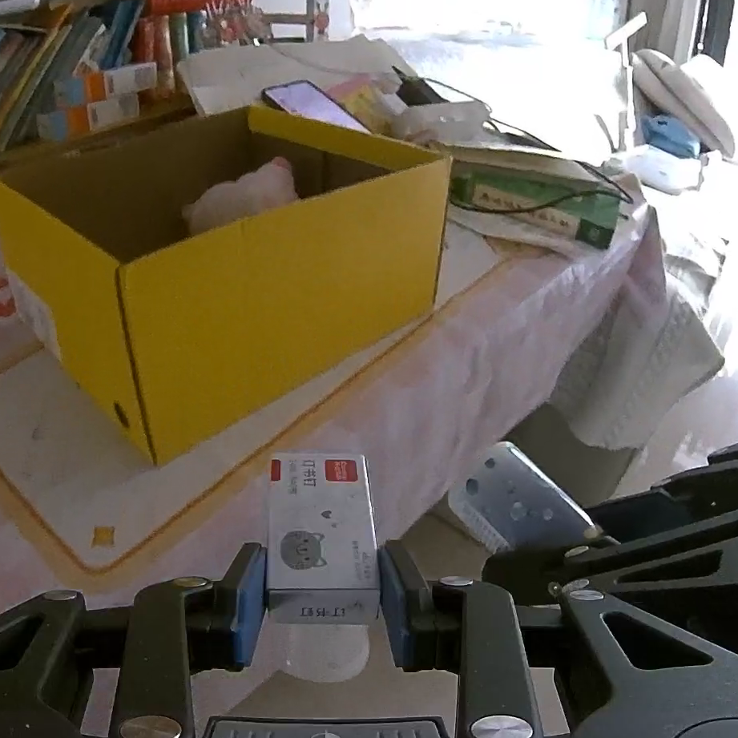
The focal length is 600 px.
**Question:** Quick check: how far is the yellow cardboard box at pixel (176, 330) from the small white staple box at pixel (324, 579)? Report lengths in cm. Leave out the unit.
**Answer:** 16.5

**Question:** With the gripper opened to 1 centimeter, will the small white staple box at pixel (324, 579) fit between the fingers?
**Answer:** No.

